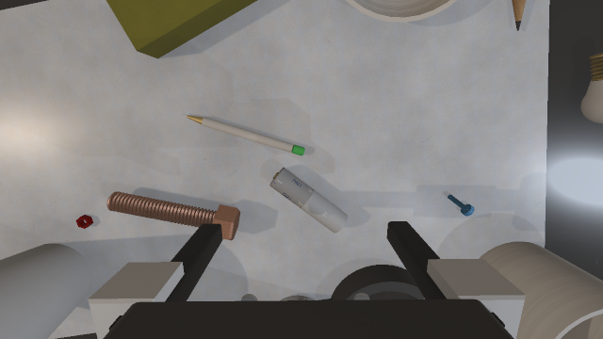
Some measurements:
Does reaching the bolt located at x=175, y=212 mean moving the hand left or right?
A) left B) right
A)
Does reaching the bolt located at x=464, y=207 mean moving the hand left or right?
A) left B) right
B)
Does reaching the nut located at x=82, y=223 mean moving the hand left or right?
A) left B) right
A)
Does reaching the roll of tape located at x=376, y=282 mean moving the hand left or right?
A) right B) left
A)
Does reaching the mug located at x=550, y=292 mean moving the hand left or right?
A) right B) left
A)
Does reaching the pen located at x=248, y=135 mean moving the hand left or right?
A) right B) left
B)
